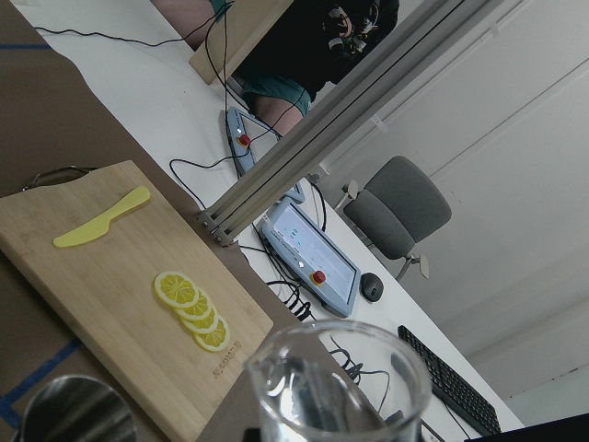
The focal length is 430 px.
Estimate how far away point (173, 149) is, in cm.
94.5
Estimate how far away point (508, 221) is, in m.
2.443
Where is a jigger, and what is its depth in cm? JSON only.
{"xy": [74, 411], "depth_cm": 18.3}
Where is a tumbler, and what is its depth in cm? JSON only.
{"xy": [336, 387], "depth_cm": 12.9}
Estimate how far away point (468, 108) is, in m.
2.274
